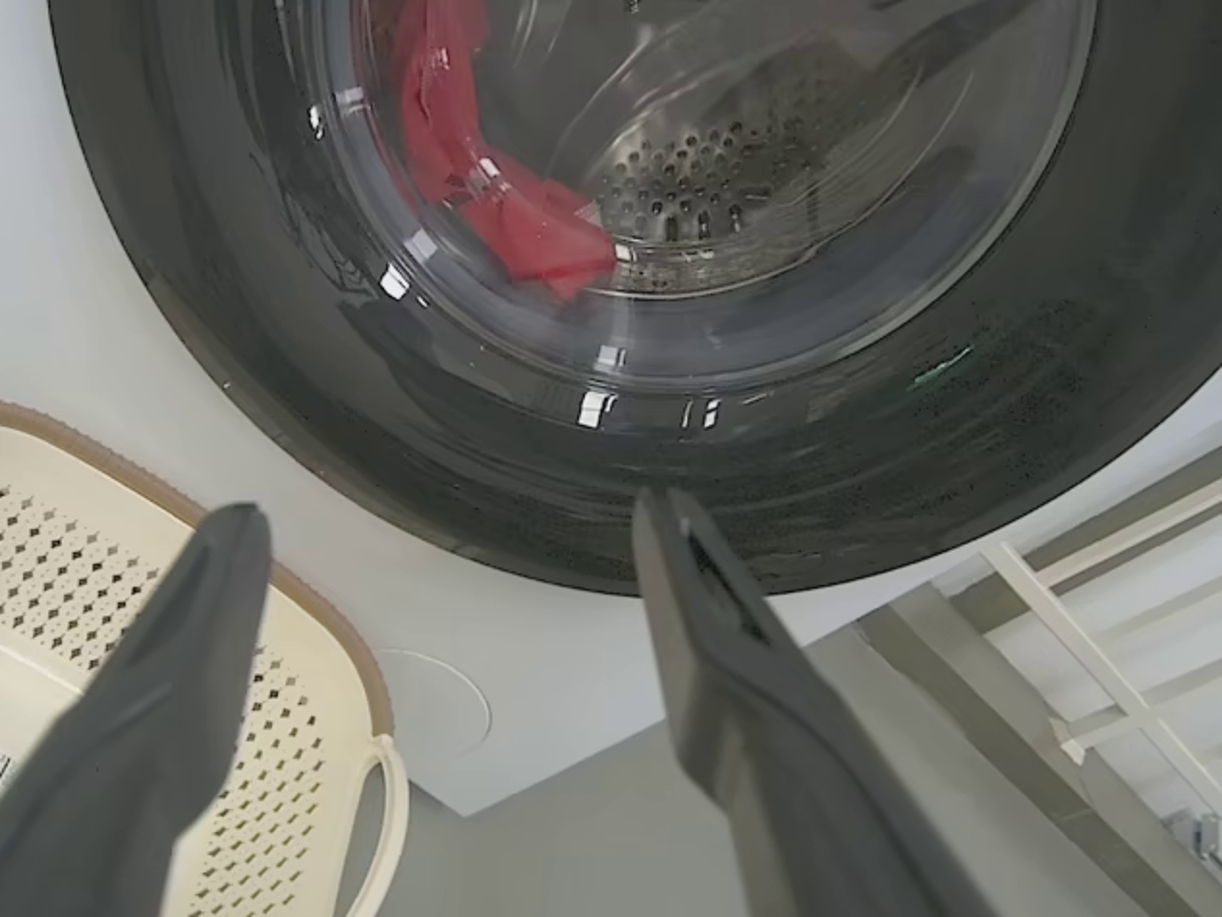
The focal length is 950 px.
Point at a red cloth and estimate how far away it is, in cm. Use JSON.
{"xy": [520, 209], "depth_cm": 48.4}
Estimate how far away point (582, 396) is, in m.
0.446
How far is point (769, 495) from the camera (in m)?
0.425
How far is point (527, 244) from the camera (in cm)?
48.3
